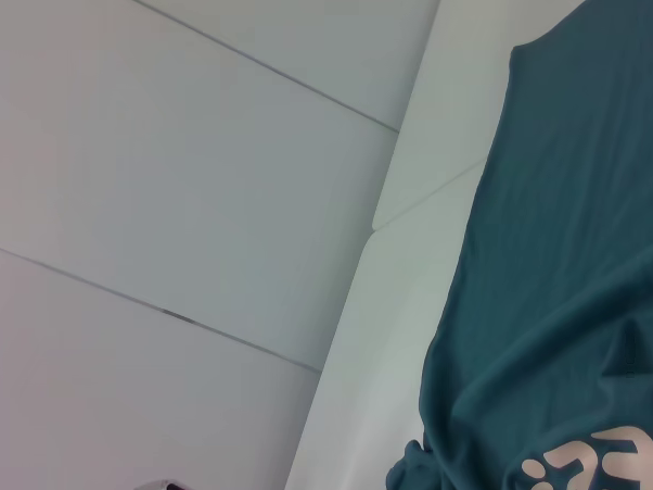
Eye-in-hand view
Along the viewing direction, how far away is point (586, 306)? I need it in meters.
I'd say 0.378m.
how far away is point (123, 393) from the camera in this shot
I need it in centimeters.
87.1cm, roughly.
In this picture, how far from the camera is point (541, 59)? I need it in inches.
Maybe 24.2in.
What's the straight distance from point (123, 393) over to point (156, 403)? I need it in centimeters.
About 4.5cm.
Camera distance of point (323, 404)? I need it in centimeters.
85.3cm.
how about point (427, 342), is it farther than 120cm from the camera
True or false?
False.
